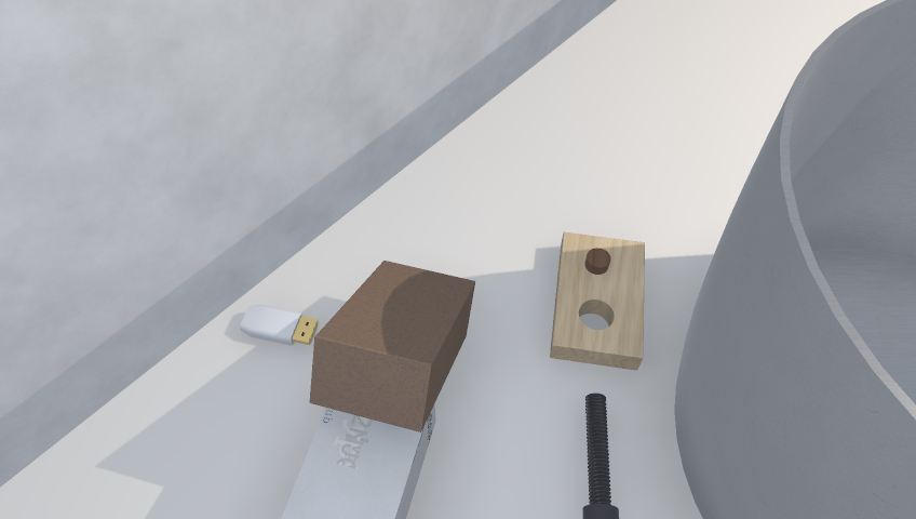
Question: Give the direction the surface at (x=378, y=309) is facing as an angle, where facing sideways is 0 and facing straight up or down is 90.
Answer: Roughly 57 degrees.

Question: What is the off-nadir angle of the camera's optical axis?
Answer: Roughly 35 degrees.

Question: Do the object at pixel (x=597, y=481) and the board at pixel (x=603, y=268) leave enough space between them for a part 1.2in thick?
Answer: No.

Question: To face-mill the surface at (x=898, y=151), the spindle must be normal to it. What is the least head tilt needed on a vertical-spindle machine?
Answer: Roughly 87 degrees.

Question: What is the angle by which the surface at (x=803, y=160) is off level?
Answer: Roughly 87 degrees.

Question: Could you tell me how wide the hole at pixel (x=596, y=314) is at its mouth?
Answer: Roughly 0.7in.

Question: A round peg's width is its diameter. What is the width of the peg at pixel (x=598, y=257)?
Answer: Roughly 0.5in.

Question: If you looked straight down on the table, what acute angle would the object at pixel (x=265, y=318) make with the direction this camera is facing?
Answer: Roughly 77 degrees.

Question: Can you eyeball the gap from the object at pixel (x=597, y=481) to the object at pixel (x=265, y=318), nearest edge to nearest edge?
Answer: Roughly 5.5in.

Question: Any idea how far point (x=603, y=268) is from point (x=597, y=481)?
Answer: Roughly 4.3in.

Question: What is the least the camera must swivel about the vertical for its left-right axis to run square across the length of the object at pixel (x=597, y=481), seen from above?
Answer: Roughly 4 degrees.

